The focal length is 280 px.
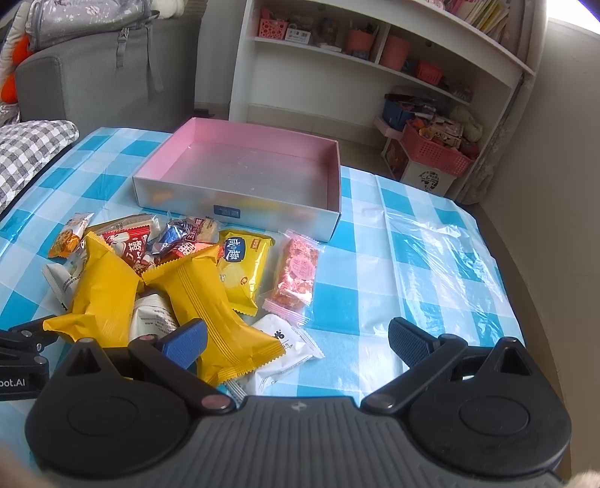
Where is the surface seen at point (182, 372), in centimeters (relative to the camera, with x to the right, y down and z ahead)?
(-3.1, 3.2, 6.7)

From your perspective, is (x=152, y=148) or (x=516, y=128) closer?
(x=152, y=148)

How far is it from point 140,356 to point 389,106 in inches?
53.55

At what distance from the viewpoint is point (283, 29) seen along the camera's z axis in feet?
2.658

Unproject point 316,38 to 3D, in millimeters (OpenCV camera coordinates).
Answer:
(79, -871, 876)

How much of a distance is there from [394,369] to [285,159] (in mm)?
354

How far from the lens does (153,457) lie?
35 mm

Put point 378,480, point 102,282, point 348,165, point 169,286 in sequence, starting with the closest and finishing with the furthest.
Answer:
1. point 378,480
2. point 102,282
3. point 169,286
4. point 348,165

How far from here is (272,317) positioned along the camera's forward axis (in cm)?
24.0

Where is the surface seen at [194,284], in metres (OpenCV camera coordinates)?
(-0.076, 0.022, 0.197)

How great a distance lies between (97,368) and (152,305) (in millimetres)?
137

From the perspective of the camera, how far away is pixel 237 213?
0.312 metres

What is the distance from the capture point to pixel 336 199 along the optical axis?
12.92 inches

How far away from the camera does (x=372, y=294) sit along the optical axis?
29.7 cm

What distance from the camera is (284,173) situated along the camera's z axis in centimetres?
41.5

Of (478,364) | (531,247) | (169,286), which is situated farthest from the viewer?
(531,247)

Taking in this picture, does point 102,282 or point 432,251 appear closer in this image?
point 102,282

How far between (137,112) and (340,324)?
0.792m

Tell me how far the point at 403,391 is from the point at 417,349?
44 millimetres

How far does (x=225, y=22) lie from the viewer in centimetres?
85.1

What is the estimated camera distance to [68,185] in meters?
0.309

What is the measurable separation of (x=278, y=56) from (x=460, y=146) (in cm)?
86.9
